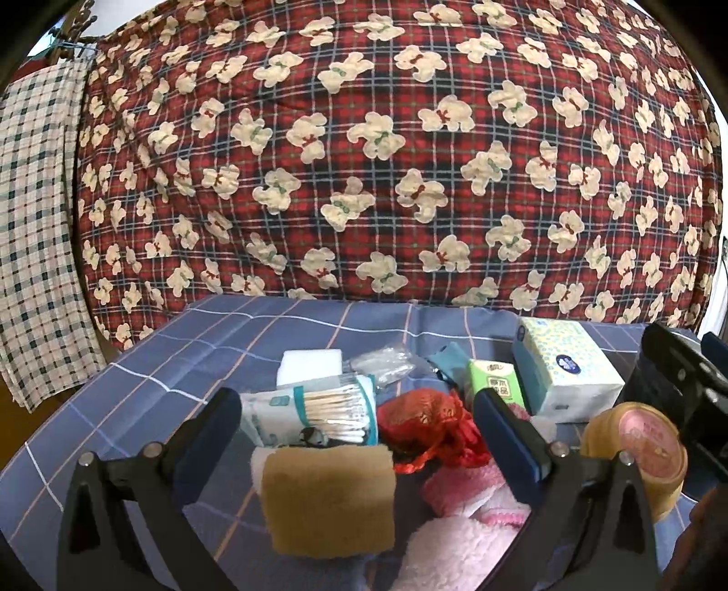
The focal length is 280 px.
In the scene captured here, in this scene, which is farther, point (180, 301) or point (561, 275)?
point (180, 301)

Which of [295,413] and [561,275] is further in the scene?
[561,275]

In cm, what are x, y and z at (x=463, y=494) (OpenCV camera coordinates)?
(5.7, 9.9, 11.7)

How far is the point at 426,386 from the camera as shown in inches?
10.37

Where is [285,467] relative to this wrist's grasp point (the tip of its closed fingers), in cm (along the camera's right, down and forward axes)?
(-3.3, 3.9, -1.7)

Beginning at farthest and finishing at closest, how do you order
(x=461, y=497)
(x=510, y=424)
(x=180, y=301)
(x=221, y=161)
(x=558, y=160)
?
(x=180, y=301), (x=221, y=161), (x=558, y=160), (x=461, y=497), (x=510, y=424)

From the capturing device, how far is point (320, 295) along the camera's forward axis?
1.562 ft

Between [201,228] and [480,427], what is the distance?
53.3cm

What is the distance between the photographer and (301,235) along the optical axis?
1.328 ft

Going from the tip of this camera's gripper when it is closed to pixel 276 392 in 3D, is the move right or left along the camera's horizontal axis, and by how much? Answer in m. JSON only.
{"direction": "left", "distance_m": 0.061}

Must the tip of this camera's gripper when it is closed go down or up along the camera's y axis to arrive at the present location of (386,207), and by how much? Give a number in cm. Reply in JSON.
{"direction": "up", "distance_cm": 18.0}

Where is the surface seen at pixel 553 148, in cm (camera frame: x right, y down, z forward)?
(29.3, -24.0, 28.1)

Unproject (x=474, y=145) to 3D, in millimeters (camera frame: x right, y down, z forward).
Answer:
(161, -225, 305)

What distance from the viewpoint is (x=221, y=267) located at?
1.597 ft

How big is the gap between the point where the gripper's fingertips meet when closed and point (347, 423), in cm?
6.8

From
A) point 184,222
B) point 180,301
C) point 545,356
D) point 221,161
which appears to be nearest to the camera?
point 545,356

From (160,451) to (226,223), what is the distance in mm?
442

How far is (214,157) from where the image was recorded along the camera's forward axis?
362 mm

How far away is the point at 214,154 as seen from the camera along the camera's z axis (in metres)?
0.359

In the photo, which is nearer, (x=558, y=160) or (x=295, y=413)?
(x=295, y=413)

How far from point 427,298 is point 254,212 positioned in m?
0.307

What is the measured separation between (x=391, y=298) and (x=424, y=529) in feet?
1.182

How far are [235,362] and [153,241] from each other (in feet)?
1.395

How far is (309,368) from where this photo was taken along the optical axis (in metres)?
0.242

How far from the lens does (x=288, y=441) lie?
17.8 centimetres

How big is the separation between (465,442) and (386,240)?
0.313 meters

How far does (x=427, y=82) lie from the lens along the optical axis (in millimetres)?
274
